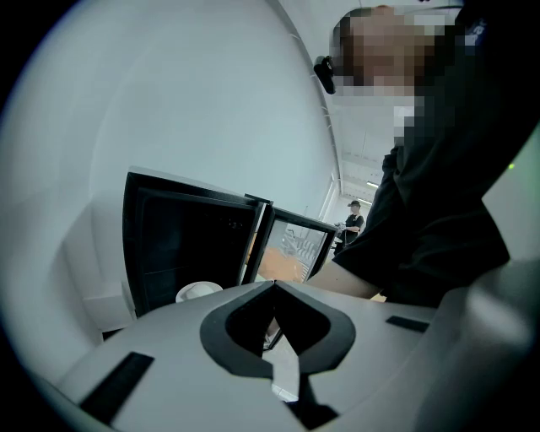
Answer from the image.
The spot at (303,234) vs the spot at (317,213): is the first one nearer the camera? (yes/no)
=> yes
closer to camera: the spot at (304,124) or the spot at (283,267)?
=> the spot at (283,267)
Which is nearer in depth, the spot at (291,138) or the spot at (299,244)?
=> the spot at (299,244)
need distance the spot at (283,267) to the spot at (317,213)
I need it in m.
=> 3.30 m
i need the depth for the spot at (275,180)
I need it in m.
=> 1.45 m
